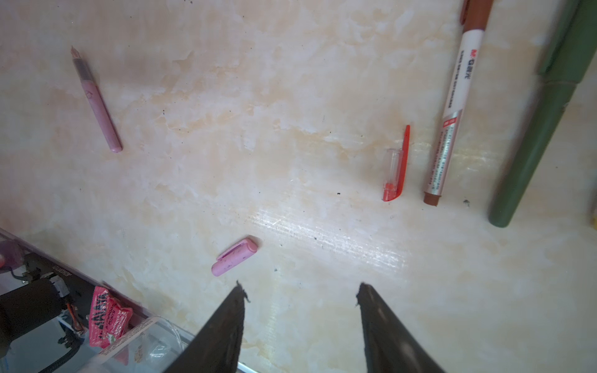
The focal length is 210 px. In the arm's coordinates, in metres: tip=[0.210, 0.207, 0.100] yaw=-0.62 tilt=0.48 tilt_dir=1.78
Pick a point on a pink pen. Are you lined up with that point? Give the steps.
Pink pen: at (88, 84)
Going straight down, the gripper lands at: (336, 225)
Gap right in the picture ≈ -0.291 m
Gap up in the picture ≈ 0.127 m
Picture right, in the arm's axes = (cos(yaw), sin(yaw)) = (cos(-0.62), sin(-0.62)) = (0.814, -0.581)
Picture up, in the arm's axes = (-sin(yaw), cos(yaw)) = (0.581, 0.814)
Move = gap right × picture right + gap up × picture up = -0.291 × (0.814, -0.581) + 0.127 × (0.581, 0.814) = (-0.163, 0.272) m
New position = tip + move = (0.210, 0.207) + (-0.163, 0.272) = (0.047, 0.479) m
Length of the move = √((-0.163)² + 0.272²) = 0.317 m
Lined up (within 0.02 m)? 0.317 ≥ 0.02, so no
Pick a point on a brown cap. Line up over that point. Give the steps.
Brown cap: at (475, 13)
Going straight down, the gripper lands at: (336, 225)
Gap right in the picture ≈ 0.079 m
Gap up in the picture ≈ 0.132 m
Picture right, in the arm's axes = (cos(yaw), sin(yaw)) = (cos(-0.62), sin(-0.62)) = (0.814, -0.581)
Picture up, in the arm's axes = (-sin(yaw), cos(yaw)) = (0.581, 0.814)
Move = gap right × picture right + gap up × picture up = 0.079 × (0.814, -0.581) + 0.132 × (0.581, 0.814) = (0.141, 0.062) m
New position = tip + move = (0.210, 0.207) + (0.141, 0.062) = (0.351, 0.269) m
Length of the move = √(0.141² + 0.062²) = 0.154 m
Lined up before the move (within 0.02 m)? 0.154 ≥ 0.02, so no
